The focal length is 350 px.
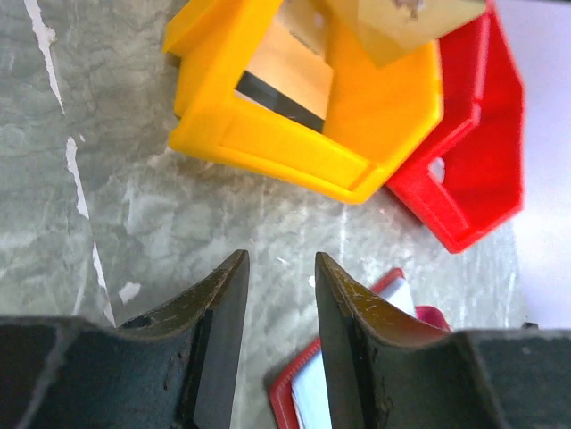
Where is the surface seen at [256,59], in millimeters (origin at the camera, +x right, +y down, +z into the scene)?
(-15, -82, 182)

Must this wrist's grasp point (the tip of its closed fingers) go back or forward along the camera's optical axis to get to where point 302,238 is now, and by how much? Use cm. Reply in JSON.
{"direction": "forward", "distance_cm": 6.5}

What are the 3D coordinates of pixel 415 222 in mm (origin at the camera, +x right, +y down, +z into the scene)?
(120, 5, 319)

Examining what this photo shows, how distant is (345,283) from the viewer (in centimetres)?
10.4

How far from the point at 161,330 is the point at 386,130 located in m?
0.161

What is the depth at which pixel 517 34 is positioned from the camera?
536 mm

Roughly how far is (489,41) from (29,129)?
343mm

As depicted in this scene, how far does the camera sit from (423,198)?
0.256 meters

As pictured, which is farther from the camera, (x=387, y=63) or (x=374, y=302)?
(x=387, y=63)

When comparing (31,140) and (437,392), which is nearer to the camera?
(437,392)

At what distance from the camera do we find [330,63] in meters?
0.229

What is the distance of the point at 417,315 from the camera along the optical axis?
0.283m

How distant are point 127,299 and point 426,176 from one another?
20.0cm

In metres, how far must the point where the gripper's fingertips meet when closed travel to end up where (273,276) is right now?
0.049

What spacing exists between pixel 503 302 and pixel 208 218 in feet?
1.596

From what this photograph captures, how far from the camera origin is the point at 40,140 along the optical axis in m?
0.125

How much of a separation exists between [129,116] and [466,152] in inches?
12.13

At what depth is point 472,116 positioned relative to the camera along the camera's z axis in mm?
218

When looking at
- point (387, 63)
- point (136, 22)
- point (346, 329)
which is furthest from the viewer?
point (387, 63)

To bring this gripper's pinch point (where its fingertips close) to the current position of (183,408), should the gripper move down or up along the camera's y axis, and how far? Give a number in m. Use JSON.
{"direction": "down", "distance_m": 0.018}

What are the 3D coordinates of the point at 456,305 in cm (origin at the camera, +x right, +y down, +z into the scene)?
(18.3, 9.4, 36.9)

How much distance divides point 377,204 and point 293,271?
107 mm

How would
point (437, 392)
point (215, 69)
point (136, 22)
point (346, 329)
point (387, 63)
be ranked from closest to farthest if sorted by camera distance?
point (437, 392) → point (346, 329) → point (215, 69) → point (136, 22) → point (387, 63)

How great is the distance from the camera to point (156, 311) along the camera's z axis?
0.085 meters

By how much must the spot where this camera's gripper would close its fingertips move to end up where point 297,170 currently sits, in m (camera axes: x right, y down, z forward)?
(0.005, -0.041, 0.018)

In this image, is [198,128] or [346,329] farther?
[198,128]

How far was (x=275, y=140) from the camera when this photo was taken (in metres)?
0.148
